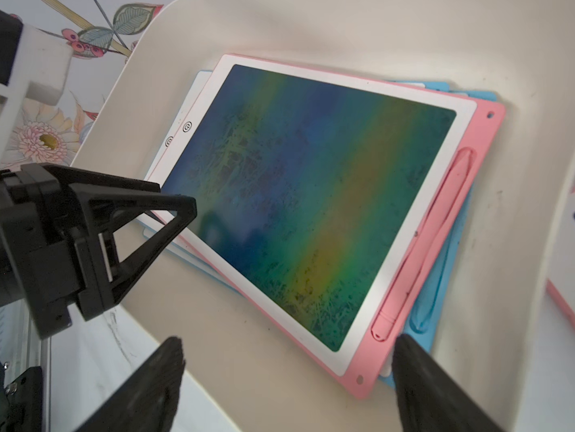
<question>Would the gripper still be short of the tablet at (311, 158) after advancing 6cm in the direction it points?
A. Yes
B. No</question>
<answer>A. Yes</answer>
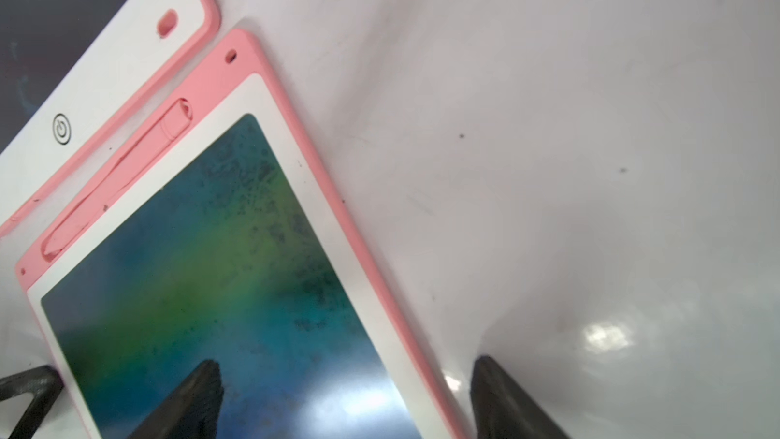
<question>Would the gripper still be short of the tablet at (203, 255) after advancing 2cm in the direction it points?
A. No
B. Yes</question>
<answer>B. Yes</answer>
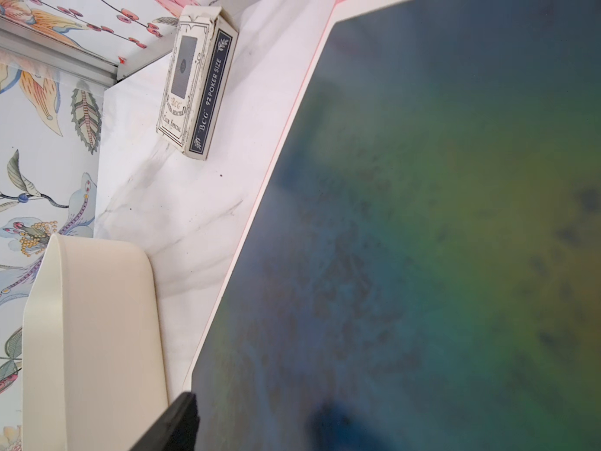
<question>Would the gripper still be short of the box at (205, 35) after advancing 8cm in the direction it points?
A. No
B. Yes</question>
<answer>B. Yes</answer>
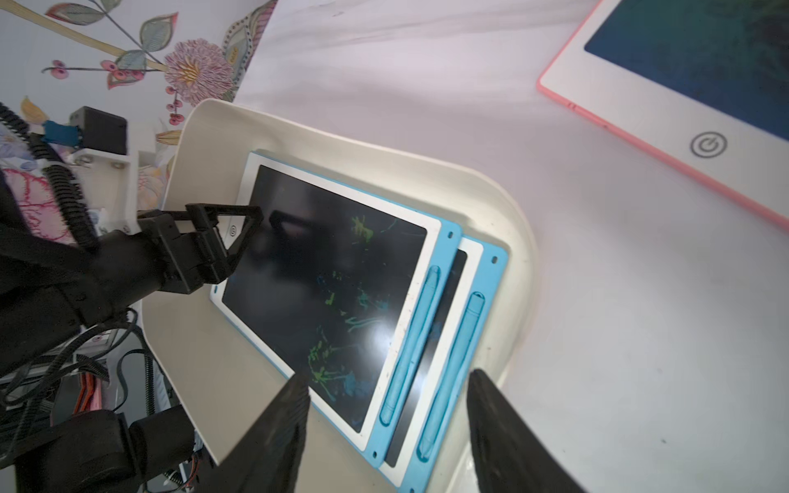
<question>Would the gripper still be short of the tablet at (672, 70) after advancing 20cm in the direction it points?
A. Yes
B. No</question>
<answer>B. No</answer>
